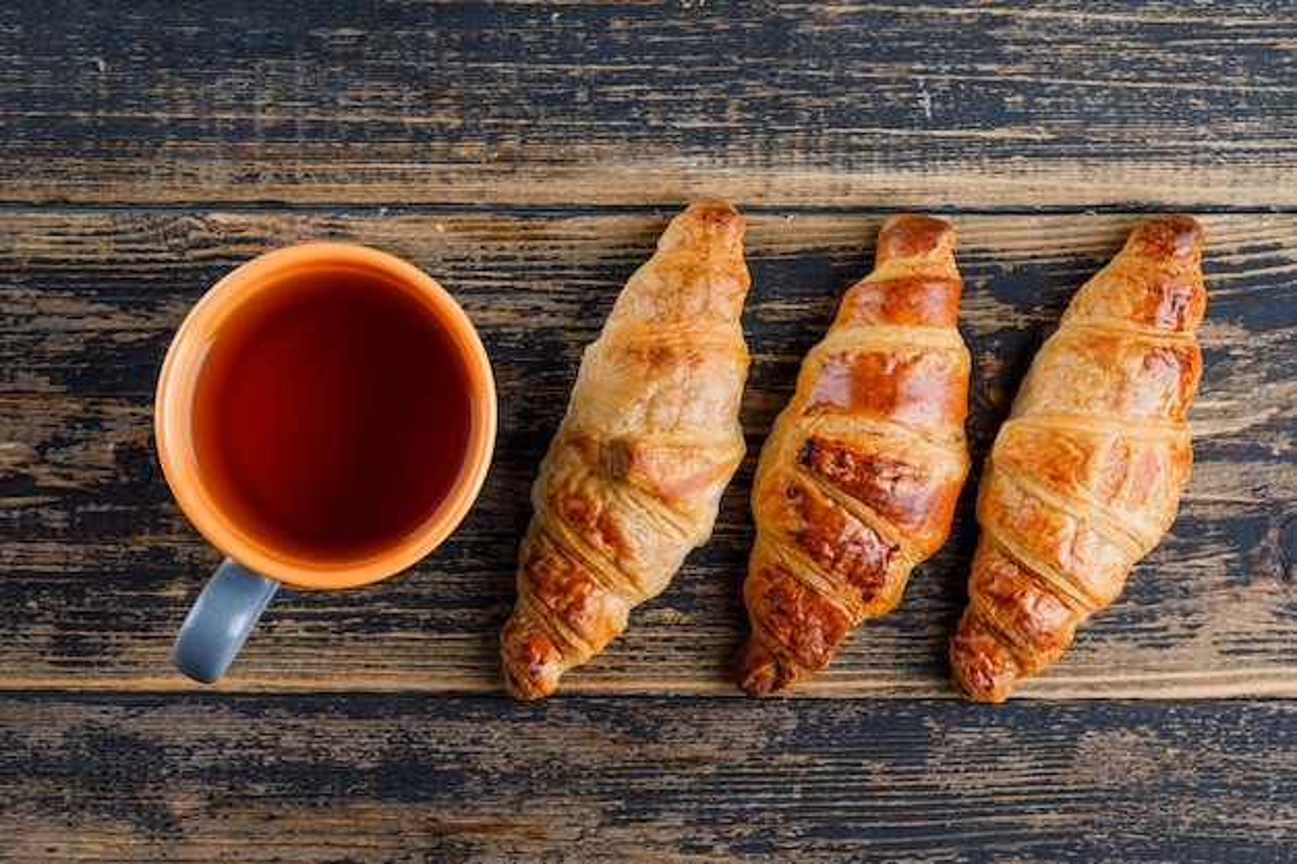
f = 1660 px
### Let me know the depth of the flaky croissant crust at (635, 450).
0.465 m

### Does the flaky croissant crust at (635, 450) surpass 0.03 m in width? Return a boolean.
true

### Length of the flaky croissant crust at (635, 450)?
0.150 m

### For a 0.16 m opening, is the cup rim narrow enough? Return a boolean.
true

### How wide does the mug handle at (220, 620) measure?
0.015 m

### What gripper opening do I need for the cup of tea?
0.087 m

